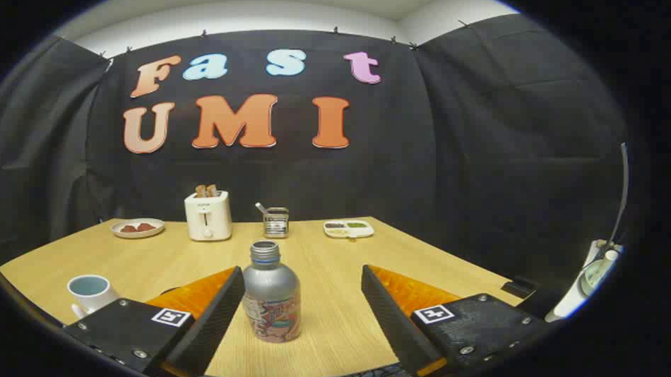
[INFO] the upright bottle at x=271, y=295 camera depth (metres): 0.21
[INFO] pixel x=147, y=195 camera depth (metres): 0.75
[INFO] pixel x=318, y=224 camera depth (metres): 0.90
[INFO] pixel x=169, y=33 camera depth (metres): 0.66
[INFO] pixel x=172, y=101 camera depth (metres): 0.73
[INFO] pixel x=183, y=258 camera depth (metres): 0.48
